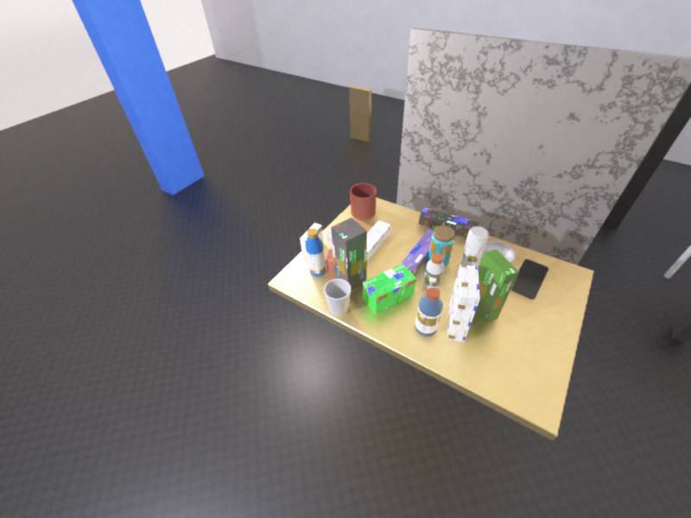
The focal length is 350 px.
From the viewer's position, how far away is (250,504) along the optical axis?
4.077ft

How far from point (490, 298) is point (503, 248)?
291 millimetres

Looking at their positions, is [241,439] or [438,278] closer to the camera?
[438,278]

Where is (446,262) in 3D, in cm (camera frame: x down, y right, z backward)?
(1.2, 30.5, -106.3)

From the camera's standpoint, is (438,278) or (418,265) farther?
(418,265)

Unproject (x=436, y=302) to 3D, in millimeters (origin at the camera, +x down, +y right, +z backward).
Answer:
(102, 214, -830)

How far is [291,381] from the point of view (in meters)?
1.561

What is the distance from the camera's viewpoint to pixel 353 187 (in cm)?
124.1

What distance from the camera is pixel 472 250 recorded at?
100.5cm

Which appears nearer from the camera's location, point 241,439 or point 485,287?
point 485,287

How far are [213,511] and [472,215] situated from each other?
151.9 centimetres

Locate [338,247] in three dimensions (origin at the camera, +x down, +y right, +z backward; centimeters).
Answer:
(-3.1, -1.9, -93.7)

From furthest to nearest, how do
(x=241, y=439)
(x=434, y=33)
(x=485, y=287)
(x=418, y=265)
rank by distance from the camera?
(x=241, y=439), (x=434, y=33), (x=418, y=265), (x=485, y=287)

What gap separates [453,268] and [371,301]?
0.963 feet

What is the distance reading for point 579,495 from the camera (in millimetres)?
1229

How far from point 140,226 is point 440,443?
2.218m

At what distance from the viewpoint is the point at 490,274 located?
854mm

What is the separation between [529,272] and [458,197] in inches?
23.56

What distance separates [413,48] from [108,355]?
6.169 ft

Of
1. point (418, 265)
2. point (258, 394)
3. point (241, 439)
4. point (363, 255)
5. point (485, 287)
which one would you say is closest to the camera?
point (485, 287)

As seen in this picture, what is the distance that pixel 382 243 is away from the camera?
116.0 centimetres

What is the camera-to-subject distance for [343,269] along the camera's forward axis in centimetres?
97.5

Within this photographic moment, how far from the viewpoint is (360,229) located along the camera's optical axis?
90.8 centimetres
